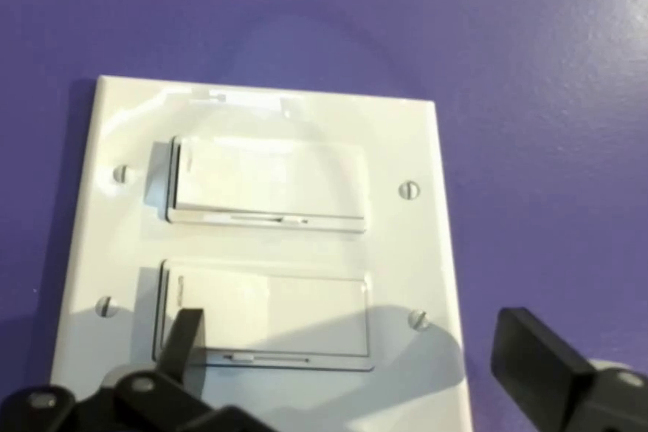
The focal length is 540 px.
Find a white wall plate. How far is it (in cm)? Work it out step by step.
Pixel: (260, 191)
Endpoints: (71, 251), (454, 280)
Size in the image = √((454 − 71)² + (280 − 251)²) = 384 px
Physical size ≈ 12.4 cm
Distance = focal length × physical size ÷ size in the image = 540 × 12.4 ÷ 384 = 17.4 cm
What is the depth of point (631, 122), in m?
0.21
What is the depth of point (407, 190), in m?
0.19
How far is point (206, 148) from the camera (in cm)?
18.5
